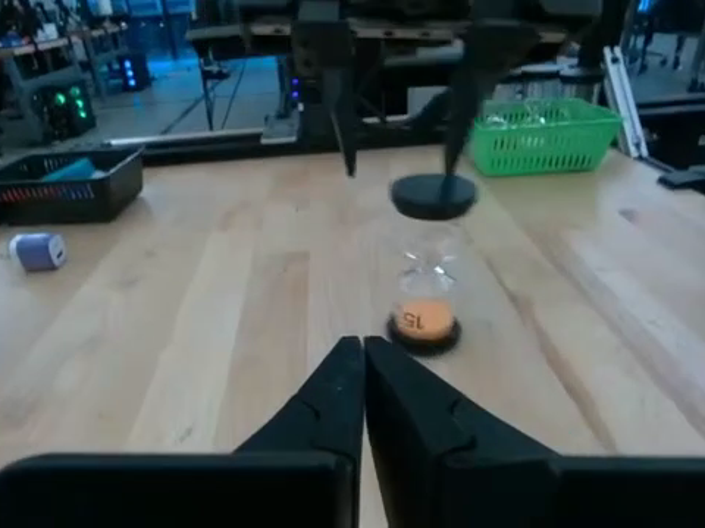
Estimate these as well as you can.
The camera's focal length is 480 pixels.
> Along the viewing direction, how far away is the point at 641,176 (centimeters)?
Approx. 51.4 cm.
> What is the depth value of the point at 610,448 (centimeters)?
Approx. 22.6 cm.
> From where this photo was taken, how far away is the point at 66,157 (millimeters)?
Approx. 550 mm.
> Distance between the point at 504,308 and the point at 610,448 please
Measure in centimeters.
Approx. 11.2 cm.
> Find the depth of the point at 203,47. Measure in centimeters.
Approx. 100.2 cm.
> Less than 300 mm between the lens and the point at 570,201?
Nope.
